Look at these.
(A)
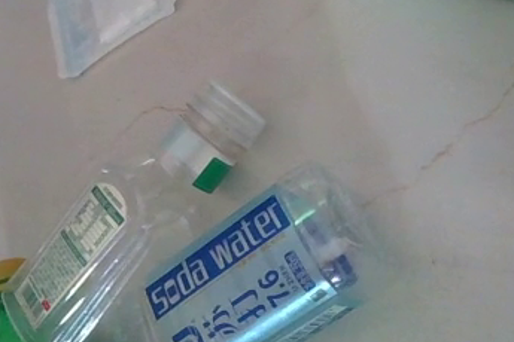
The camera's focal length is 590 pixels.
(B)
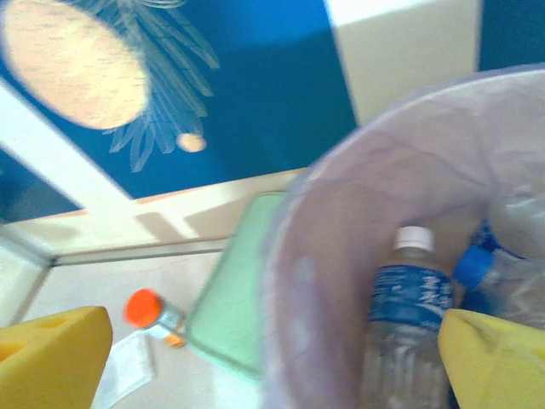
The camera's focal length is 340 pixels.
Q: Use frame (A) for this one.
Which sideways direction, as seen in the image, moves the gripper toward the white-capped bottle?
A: left
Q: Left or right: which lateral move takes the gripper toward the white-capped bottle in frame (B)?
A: right
